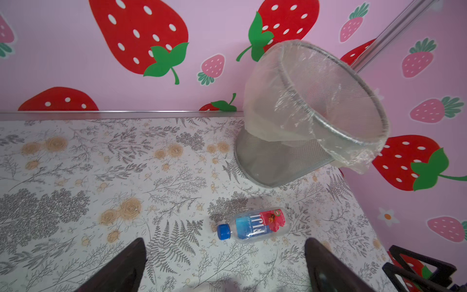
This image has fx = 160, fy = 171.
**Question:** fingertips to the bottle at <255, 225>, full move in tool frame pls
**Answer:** right 6.1 cm / down 21.3 cm / forward 19.2 cm

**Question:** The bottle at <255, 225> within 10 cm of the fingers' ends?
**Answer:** no

